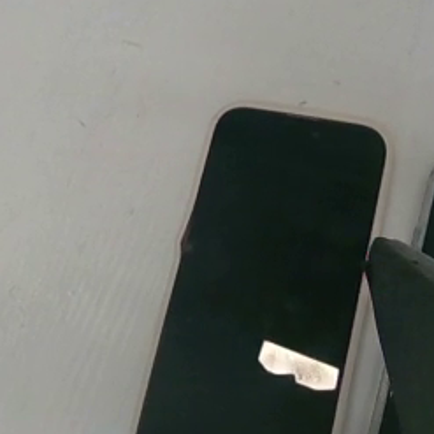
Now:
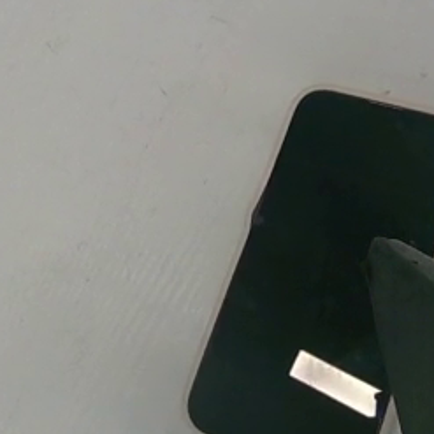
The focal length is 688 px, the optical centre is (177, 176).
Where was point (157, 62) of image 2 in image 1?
[72, 92]
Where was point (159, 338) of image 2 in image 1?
[101, 377]
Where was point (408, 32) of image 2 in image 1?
[319, 40]
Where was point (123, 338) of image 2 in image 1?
[65, 381]
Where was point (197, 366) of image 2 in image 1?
[142, 401]
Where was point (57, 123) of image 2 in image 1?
out of view
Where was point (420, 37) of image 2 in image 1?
[331, 45]
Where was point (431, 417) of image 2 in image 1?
on the gripper
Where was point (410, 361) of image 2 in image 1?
on the gripper
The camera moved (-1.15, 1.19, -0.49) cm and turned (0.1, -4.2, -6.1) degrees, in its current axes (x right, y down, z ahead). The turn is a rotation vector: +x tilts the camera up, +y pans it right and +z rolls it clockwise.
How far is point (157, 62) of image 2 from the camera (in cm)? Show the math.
Match in image 1: (72, 92)
Lens distortion: small
Without the rotation = (72, 92) rotated by (-0.1, 4.2, 6.1) degrees = (132, 86)
Disparity in x = 132 - 157 = -25 px
Pixels from centre = 132 - 177 = -45 px
Depth = (focal length × move right - pixels from centre × move ahead) / disparity = (688 × (-1.15) - (-45) × (-0.49)) / (-25) = (-791.2 - 22.05) / (-25) = -813.25 / (-25) = 32.5 cm
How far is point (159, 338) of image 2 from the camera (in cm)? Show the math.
Match in image 1: (101, 377)
Lens distortion: small
Without the rotation = (101, 377) rotated by (-0.1, 4.2, 6.1) degrees = (131, 371)
Disparity in y = 371 - 338 = 33 px
Pixels from centre = 371 - 176 = 195 px
Depth = (focal length × move down - pixels from centre × move ahead) / disparity = (688 × 1.19 - 195 × (-0.49)) / 33 = (818.72 - (-95.55)) / 33 = 914.27 / 33 = 27.7 cm
